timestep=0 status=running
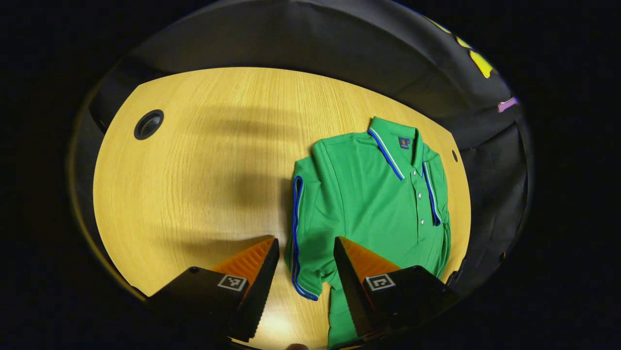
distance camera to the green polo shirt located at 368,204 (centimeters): 17.7
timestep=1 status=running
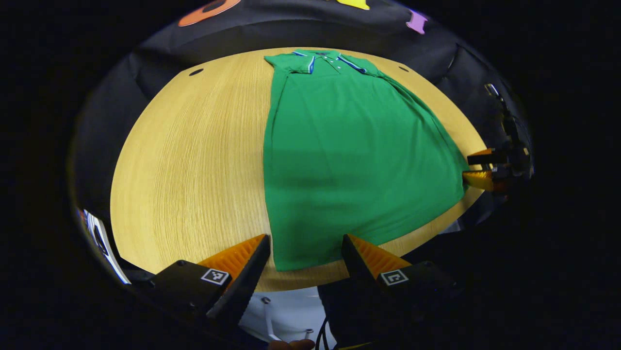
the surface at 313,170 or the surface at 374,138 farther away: surface at 374,138
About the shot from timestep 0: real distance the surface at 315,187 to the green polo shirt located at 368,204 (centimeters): 7.4
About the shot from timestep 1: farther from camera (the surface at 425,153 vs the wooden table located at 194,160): surface at 425,153
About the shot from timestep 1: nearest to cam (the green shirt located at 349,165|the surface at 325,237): surface at 325,237
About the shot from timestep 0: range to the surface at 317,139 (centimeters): 18.6
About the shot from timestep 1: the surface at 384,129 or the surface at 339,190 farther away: surface at 384,129
